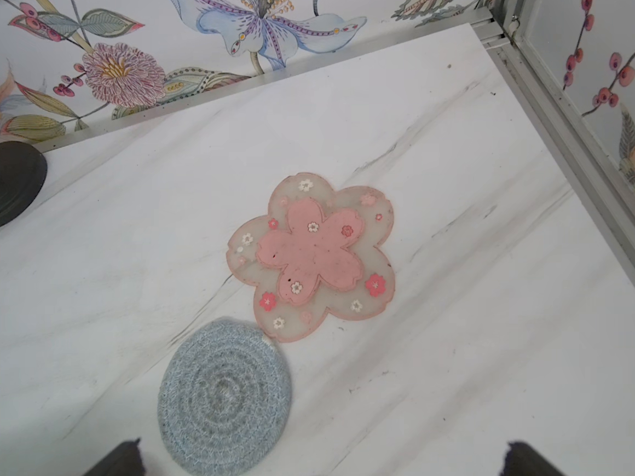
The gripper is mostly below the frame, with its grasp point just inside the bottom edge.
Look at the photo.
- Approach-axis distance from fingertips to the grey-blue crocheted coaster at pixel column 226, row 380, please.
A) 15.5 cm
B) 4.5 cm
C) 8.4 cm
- A
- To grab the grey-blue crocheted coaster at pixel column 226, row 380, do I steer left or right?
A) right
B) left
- B
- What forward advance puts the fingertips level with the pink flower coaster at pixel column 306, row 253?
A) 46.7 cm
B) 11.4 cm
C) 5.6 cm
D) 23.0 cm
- D
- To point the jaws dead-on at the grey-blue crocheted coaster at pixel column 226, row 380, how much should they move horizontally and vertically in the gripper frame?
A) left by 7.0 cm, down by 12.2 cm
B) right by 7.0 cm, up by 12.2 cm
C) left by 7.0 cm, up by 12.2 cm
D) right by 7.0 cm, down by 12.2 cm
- A
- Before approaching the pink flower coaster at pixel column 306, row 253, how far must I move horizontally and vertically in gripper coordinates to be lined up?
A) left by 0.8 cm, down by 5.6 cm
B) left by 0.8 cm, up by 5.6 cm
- A
